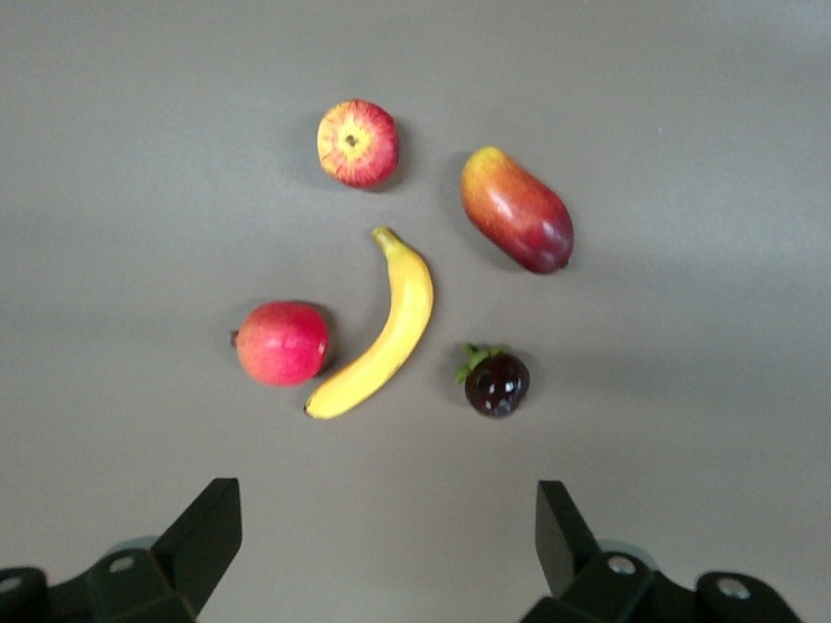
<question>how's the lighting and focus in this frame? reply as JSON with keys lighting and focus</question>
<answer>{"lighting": "fairly even, with soft shadows and some glare on shiny fruit", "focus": "slightly soft but objects are clear"}</answer>
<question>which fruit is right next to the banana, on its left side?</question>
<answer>The round pinkish-red fruit is just left of the banana.</answer>
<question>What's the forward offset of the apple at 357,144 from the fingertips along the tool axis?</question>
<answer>25.4 centimeters</answer>
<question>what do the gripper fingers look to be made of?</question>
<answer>They look like black plastic or dark-coated metal.</answer>
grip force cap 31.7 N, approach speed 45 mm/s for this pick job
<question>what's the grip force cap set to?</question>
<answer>The grip force cap is 31.7 N.</answer>
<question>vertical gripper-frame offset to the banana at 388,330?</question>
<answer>Up by 2.5 centimeters</answer>
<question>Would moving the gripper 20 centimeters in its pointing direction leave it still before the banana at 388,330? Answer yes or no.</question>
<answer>Yes</answer>
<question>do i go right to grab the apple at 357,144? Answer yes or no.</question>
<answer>No</answer>
